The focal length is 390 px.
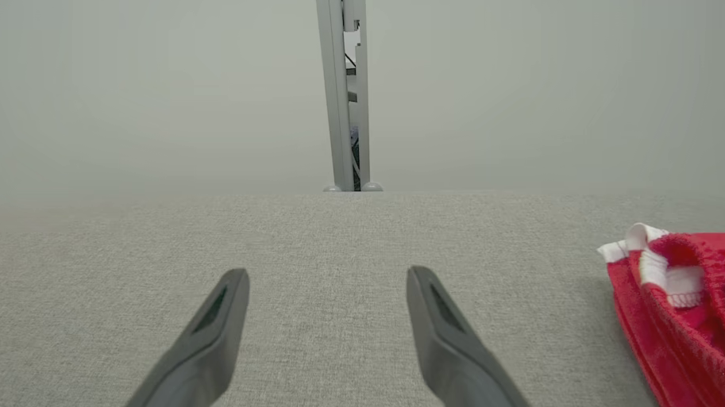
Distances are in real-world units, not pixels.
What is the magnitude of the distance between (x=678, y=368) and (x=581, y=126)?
0.53 metres

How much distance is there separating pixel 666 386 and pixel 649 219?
210 mm

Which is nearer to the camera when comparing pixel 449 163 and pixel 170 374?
pixel 170 374

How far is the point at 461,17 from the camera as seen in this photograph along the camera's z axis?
1.936 ft

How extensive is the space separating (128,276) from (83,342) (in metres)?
0.07

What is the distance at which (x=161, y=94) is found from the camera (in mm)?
644

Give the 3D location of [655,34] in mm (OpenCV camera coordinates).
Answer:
(391, -226, 578)

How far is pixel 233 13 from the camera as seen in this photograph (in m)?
0.59

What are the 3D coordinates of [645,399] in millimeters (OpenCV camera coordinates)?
(136, 94, 190)

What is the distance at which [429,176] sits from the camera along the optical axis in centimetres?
70.7

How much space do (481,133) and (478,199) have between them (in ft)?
0.99

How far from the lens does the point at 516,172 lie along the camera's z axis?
68.5 cm

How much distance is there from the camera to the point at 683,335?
0.526 feet

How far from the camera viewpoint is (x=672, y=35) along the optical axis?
57.6 centimetres

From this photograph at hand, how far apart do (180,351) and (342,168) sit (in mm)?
642

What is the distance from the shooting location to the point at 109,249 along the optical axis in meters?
0.32

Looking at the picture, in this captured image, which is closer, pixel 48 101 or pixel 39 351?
pixel 39 351

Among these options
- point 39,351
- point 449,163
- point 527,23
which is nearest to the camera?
point 39,351

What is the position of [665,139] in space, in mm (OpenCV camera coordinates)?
(453, -95, 638)

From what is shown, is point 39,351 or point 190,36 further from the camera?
point 190,36

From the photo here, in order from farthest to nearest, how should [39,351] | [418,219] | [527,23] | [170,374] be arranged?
[527,23] → [418,219] → [39,351] → [170,374]

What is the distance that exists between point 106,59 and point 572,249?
70.6 centimetres

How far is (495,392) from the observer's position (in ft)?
0.23
